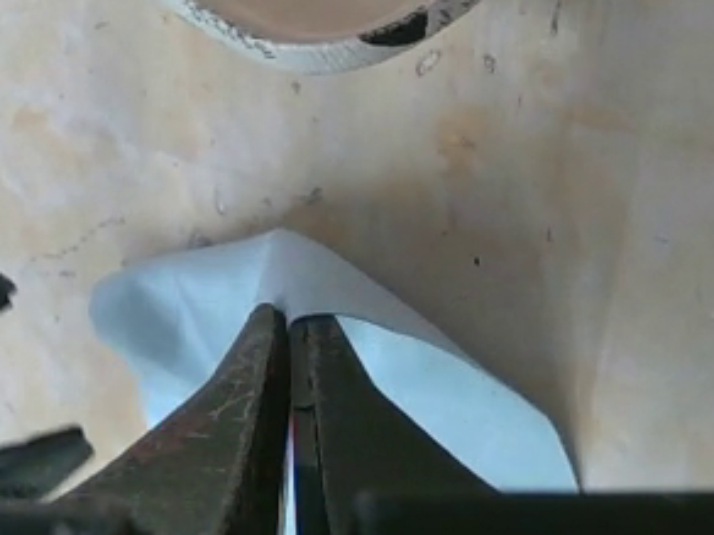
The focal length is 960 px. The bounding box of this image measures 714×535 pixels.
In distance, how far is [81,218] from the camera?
0.27 meters

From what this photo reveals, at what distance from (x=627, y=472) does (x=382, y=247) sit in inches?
2.38

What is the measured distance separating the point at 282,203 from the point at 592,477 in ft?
0.28

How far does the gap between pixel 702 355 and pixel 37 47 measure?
0.634ft

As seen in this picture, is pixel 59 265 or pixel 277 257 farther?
pixel 59 265

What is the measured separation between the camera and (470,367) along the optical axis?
0.18 m

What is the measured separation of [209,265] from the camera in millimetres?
225

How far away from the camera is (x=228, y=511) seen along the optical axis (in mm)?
74

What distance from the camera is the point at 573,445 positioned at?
171 millimetres

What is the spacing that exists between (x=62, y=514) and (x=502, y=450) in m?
0.15

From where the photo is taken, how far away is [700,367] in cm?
15.0

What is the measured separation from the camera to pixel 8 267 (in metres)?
0.31

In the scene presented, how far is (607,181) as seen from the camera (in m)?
0.15

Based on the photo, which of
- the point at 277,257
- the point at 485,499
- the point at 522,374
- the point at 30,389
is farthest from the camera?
the point at 30,389

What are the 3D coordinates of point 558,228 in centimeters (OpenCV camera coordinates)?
(3.3, -0.7, 16.0)

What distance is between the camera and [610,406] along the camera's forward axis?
163 millimetres

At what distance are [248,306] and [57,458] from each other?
0.169 ft

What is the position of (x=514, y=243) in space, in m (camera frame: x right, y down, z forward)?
(0.027, -0.004, 0.167)

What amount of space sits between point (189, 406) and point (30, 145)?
0.646 feet

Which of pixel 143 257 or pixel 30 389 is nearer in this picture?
pixel 143 257

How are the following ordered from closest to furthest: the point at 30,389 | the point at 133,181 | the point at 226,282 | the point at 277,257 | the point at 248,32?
the point at 248,32 → the point at 277,257 → the point at 226,282 → the point at 133,181 → the point at 30,389

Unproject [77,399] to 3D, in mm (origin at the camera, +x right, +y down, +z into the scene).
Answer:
(-86, 40, 295)

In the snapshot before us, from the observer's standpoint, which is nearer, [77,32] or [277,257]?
[277,257]
